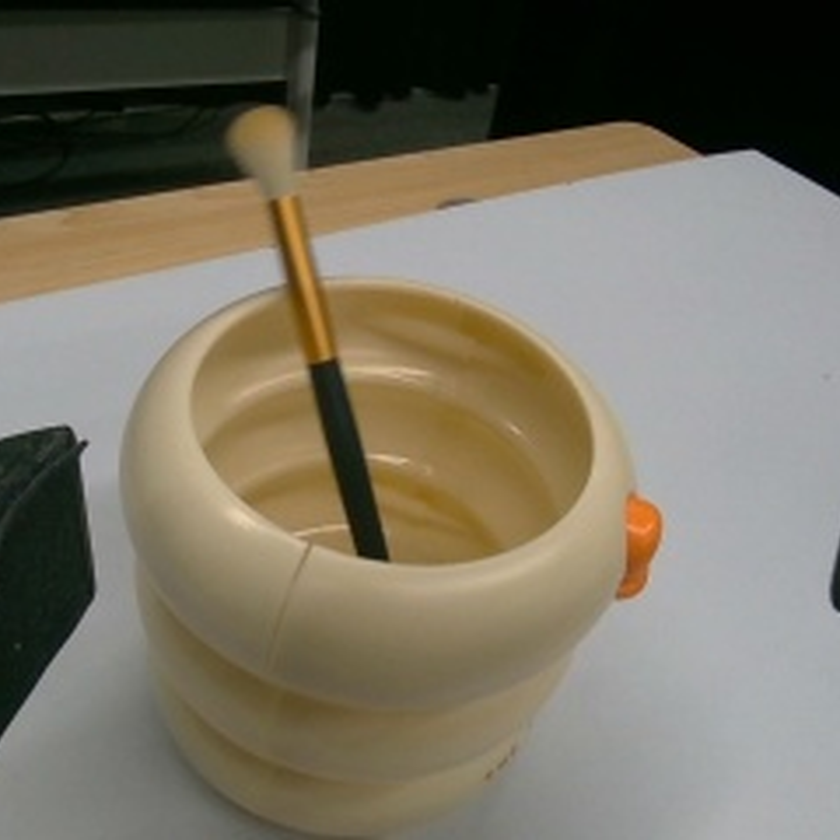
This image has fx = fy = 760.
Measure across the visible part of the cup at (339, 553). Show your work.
Actual span: about 12.5 cm
Opposite edges: (187, 758), (513, 320)
Apparent span = sqrt((513 - 187)^2 + (758 - 320)^2) = 546 px
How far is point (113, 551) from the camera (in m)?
0.228
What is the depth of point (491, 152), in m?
0.526
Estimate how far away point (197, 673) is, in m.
0.146
